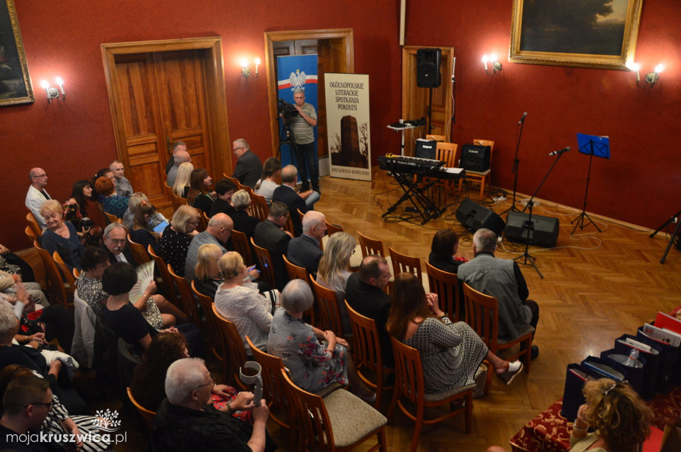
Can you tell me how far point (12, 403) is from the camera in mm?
2420

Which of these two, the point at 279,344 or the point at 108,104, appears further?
the point at 108,104

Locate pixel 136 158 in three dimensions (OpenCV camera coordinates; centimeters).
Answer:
(-289, -95, 764)

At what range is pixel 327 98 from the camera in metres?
9.17

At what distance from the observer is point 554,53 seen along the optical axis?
7473 mm

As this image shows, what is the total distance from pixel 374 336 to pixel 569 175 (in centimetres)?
543

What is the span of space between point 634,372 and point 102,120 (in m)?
6.52

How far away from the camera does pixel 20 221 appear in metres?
6.57

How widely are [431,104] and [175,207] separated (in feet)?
17.0

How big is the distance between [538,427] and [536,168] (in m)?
5.92

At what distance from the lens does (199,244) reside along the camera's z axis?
4.41 metres

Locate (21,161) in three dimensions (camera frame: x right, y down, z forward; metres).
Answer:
(-3.77, -0.77, 6.39)

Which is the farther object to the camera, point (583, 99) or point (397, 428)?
point (583, 99)

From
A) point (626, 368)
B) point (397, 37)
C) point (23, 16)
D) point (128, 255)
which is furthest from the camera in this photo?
point (397, 37)

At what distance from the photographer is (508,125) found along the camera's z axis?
27.4ft

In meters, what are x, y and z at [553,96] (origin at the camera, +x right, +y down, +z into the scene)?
(3.00, -1.83, 7.62)

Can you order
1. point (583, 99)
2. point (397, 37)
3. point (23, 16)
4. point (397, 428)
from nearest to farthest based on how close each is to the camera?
point (397, 428)
point (23, 16)
point (583, 99)
point (397, 37)

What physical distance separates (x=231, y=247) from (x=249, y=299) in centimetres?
194

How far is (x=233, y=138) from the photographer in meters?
8.30

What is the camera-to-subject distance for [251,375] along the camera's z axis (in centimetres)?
331

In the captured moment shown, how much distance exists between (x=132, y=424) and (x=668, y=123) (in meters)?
6.59

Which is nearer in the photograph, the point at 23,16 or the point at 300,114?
the point at 23,16

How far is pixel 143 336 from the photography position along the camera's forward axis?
3396mm
